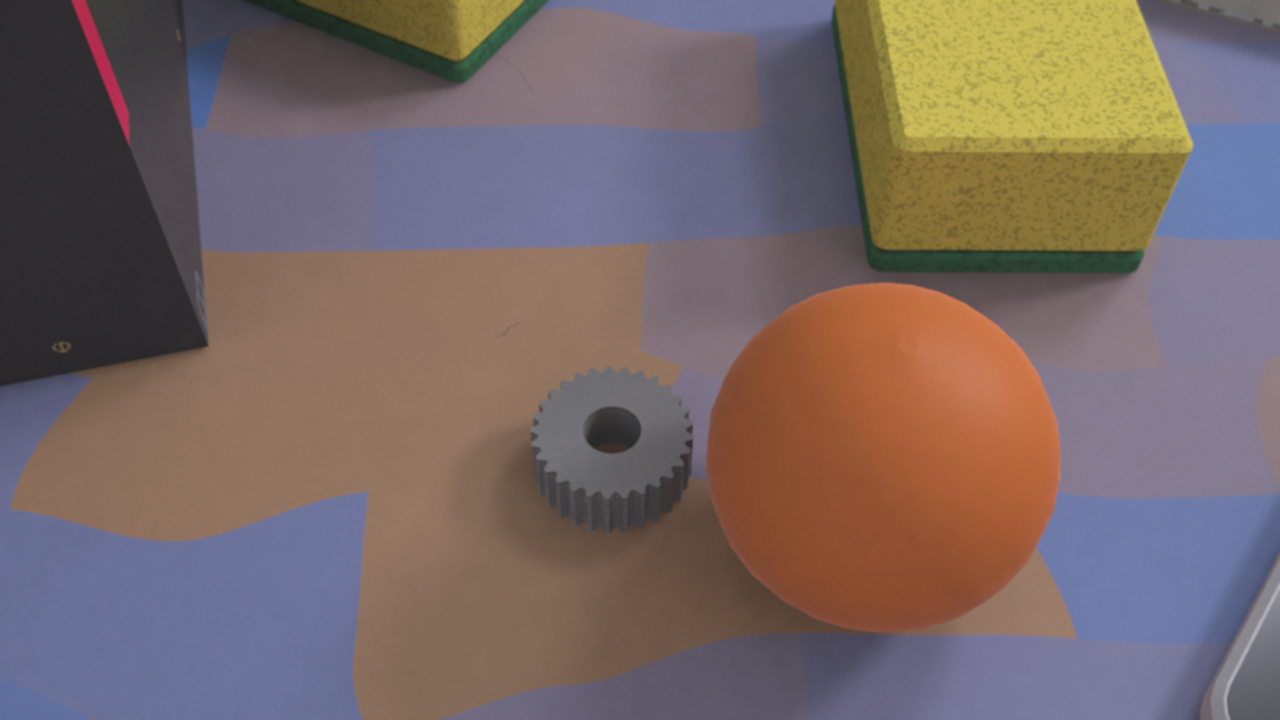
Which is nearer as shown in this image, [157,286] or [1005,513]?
[1005,513]

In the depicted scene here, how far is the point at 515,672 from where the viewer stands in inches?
8.59

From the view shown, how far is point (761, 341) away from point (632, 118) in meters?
0.118

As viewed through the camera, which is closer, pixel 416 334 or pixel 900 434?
pixel 900 434

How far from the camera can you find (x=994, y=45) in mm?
266

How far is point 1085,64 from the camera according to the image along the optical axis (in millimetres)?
263

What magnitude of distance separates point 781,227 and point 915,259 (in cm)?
3.1

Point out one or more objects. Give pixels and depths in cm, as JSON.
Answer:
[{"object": "ball", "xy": [883, 457], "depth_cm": 18.4}, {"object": "gear", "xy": [612, 477], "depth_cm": 22.9}]

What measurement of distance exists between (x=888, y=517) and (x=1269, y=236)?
5.97 inches

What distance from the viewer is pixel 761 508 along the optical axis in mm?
194

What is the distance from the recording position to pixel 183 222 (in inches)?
10.28

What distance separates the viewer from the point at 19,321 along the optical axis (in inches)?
9.56

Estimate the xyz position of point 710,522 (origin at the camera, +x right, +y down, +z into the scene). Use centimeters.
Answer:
(1.3, 3.0, 23.7)

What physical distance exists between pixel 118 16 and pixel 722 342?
0.129 meters

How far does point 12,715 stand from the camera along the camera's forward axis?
0.698ft

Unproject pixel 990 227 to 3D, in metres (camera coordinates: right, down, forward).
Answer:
(0.072, -0.027, 0.265)

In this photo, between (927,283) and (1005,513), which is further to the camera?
(927,283)

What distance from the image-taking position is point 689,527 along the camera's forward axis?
0.236m
